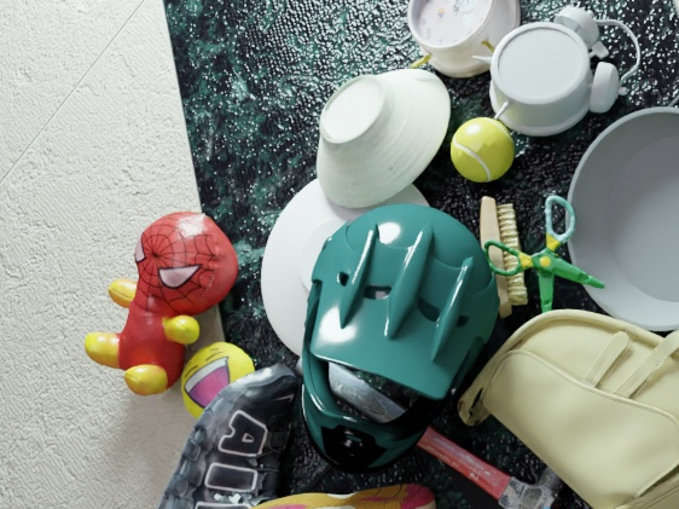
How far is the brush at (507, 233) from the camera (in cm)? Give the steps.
Edges: (488, 196), (507, 317)
Actual size parallel to the image plane: about 12.2 cm
Apparent size = sqrt((507 - 488)^2 + (317 - 196)^2) = 122 px
Focal length: about 1110 px
Depth = focal length * actual size / apparent size = 1110 * 12.2 / 122 = 111.0 cm
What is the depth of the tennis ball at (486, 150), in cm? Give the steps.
Edges: (482, 116), (482, 183)
Actual size parallel to the image plane: about 6.8 cm
Apparent size = 183 - 116 = 67 px
Depth = focal length * actual size / apparent size = 1110 * 6.8 / 67 = 112.7 cm
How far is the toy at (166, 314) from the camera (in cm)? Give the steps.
Edges: (216, 224), (125, 381)
Actual size parallel to the image plane: about 21.0 cm
Apparent size = sqrt((216 - 125)^2 + (381 - 224)^2) = 181 px
Depth = focal length * actual size / apparent size = 1110 * 21.0 / 181 = 128.8 cm
